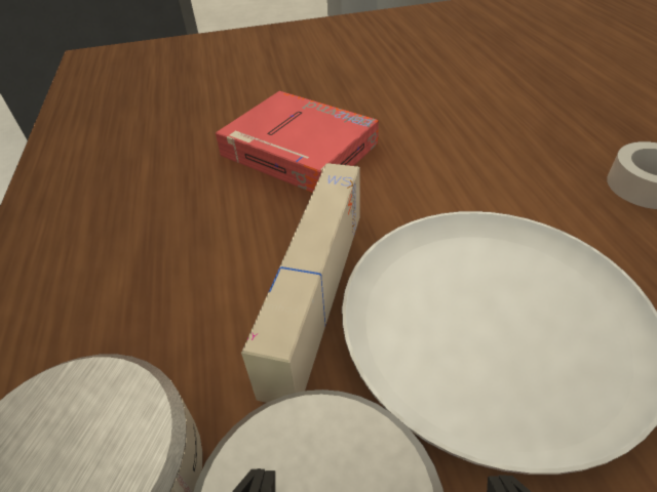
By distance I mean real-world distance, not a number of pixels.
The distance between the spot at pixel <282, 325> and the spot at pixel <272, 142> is 6.8 in.
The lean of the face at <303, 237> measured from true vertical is 90 degrees.
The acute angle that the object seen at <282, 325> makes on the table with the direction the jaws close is 77 degrees.
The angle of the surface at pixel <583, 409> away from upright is 90 degrees.
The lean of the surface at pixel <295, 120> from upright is 90 degrees.
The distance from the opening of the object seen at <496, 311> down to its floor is 0.4 in.
